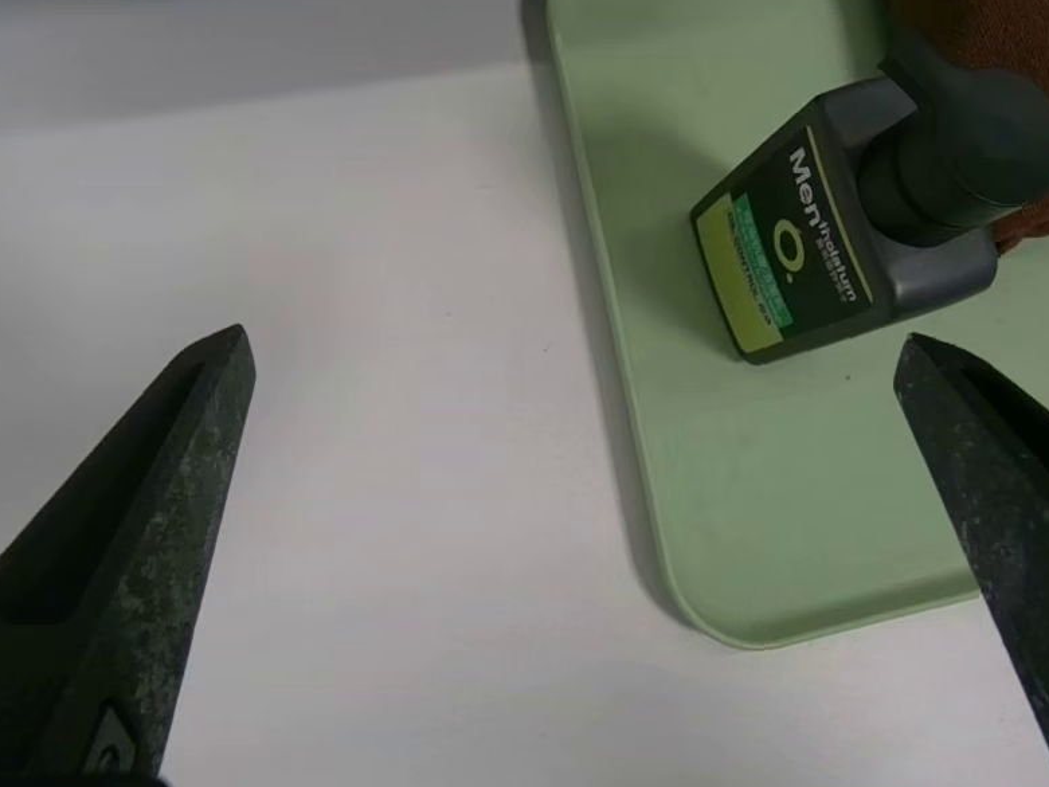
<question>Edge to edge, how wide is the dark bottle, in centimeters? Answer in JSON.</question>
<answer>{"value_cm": 6.3}</answer>
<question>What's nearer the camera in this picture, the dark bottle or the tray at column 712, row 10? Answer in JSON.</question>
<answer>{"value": "dark bottle"}</answer>
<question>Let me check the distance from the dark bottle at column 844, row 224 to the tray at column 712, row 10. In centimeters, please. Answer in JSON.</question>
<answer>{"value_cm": 15.2}</answer>
